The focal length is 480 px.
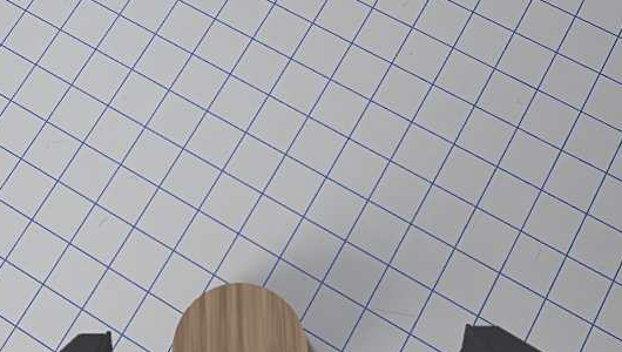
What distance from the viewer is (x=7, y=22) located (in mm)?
192

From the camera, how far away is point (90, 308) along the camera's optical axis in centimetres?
16.9

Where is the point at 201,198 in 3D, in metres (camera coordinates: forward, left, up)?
(0.184, 0.044, -0.009)

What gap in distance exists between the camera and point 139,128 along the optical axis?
0.19 metres

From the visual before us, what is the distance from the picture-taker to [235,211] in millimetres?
184

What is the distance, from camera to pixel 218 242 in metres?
0.18

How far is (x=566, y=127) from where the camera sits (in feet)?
0.68

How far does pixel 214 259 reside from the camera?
179mm

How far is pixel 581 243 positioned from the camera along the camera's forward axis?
7.73 inches

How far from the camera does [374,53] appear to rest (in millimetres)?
206
